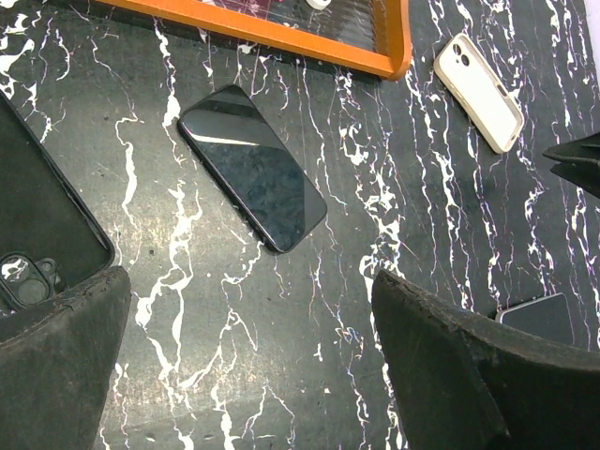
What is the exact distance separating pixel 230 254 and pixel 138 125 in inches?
4.99

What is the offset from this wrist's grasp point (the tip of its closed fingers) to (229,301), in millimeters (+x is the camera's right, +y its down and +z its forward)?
(-40, 43, 179)

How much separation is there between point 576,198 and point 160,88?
0.605 m

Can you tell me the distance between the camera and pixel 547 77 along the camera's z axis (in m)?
0.643

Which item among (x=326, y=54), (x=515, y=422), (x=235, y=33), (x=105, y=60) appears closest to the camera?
(x=515, y=422)

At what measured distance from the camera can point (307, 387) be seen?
35.5 centimetres

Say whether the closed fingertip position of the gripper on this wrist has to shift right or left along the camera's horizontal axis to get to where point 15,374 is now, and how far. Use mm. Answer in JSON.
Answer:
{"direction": "left", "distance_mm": 37}

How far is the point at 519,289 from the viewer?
532 millimetres

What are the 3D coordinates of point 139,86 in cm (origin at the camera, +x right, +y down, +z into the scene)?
(-12.9, -11.1, 31.2)

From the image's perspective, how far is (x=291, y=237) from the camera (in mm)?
363

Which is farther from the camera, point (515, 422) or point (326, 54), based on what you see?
point (326, 54)

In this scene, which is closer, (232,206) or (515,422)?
(515,422)

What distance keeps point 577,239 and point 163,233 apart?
588mm

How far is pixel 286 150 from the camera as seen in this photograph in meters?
0.371

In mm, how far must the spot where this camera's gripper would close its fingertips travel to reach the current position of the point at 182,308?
180

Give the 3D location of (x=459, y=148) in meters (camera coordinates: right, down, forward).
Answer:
(0.191, -0.092, 0.511)

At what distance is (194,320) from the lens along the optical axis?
1.016 feet

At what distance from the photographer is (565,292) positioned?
22.98 inches

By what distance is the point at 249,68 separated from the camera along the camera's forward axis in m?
0.369

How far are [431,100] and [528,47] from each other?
9.70 inches

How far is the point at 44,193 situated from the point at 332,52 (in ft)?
0.928

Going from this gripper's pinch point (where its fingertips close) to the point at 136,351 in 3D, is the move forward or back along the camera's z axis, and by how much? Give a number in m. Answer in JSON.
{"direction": "forward", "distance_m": 0.136}

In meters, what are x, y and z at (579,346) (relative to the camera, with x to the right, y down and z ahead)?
(0.374, 0.164, 0.582)

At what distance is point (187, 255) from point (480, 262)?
353mm

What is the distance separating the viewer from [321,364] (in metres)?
0.365

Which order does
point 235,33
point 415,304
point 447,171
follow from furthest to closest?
1. point 447,171
2. point 235,33
3. point 415,304
